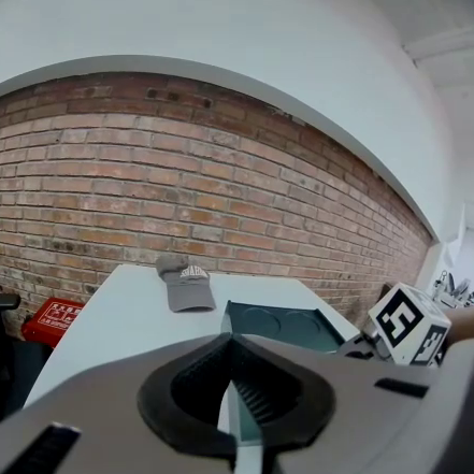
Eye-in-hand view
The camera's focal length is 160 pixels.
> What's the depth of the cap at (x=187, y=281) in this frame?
About 0.424 m from the camera.
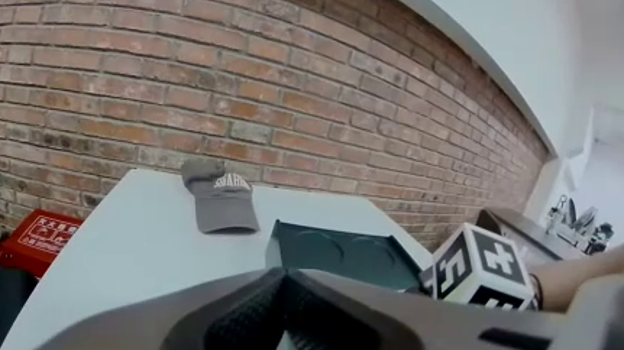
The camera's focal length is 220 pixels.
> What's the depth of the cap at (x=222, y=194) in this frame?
About 0.433 m from the camera.
